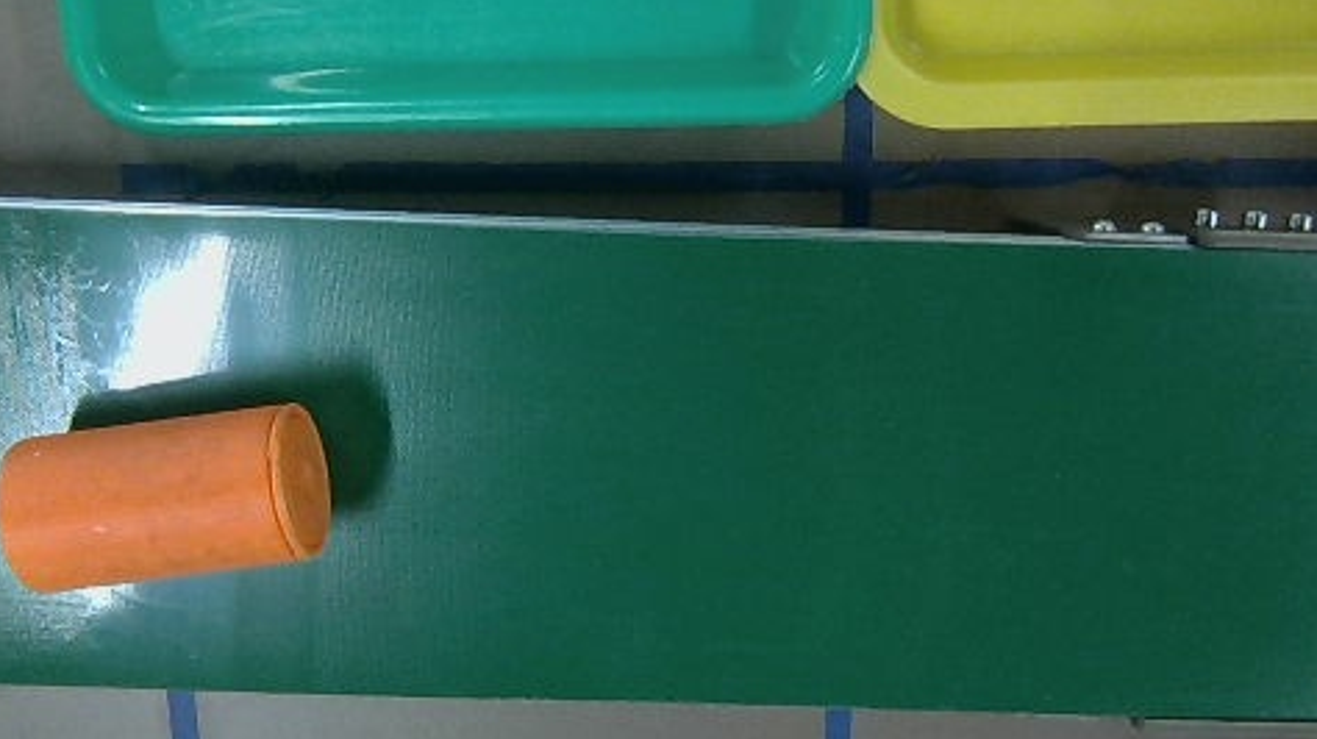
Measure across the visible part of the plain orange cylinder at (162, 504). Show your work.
True span ≈ 4.3 cm
Opposite edges: (152, 424), (172, 575)
Span in pixels = √((172 − 152)² + (575 − 424)²) = 152 px
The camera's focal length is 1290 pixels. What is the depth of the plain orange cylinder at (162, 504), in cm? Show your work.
Distance = focal length × true span / span in pixels = 1290 × 4.3 / 152 = 36.5 cm
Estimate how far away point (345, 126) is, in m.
0.41
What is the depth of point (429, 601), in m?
0.40
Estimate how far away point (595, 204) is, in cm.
44.1
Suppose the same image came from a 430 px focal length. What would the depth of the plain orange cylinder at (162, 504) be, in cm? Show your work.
Distance = focal length × true span / span in pixels = 430 × 4.3 / 152 = 12.2 cm
